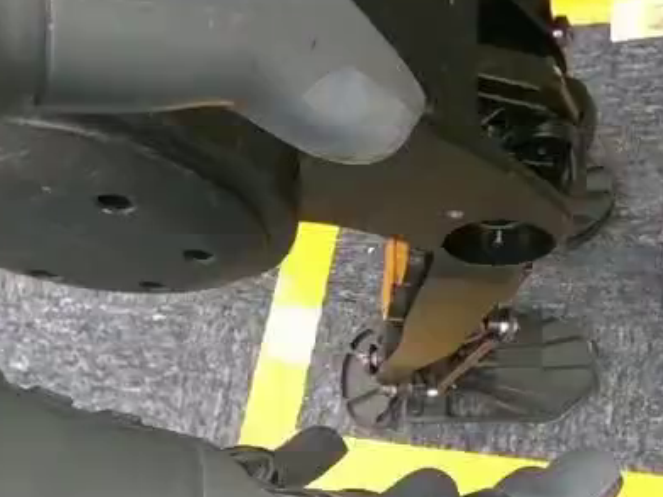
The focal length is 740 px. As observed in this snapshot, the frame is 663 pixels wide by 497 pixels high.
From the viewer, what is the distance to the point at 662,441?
589 mm

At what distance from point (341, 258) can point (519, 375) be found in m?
0.25

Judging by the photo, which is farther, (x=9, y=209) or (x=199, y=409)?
(x=199, y=409)

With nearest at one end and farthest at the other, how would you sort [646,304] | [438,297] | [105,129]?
[105,129] < [438,297] < [646,304]

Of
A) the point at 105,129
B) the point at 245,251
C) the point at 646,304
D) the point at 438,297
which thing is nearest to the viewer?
the point at 105,129

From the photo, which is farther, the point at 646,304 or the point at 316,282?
the point at 316,282

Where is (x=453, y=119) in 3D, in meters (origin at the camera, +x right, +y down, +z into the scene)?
(0.041, -0.042, 0.242)

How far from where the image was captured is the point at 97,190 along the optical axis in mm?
186

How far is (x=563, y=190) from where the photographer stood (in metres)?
0.29

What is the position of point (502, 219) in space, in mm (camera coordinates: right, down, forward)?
(71, -12, 296)

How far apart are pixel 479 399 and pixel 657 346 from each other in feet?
0.55

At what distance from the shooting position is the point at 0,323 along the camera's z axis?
99.0cm

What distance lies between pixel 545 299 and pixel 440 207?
0.43 metres

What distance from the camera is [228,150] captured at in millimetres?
182

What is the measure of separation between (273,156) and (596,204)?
0.56 m

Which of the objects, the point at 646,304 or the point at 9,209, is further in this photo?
the point at 646,304

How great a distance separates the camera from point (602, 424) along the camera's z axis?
2.023 feet

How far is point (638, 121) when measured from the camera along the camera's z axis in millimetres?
713

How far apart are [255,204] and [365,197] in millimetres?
91

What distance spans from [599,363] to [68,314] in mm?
642

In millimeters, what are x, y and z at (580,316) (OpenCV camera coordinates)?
(233, 63, 661)

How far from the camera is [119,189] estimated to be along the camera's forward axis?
0.604 ft

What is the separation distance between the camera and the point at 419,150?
24.3 centimetres
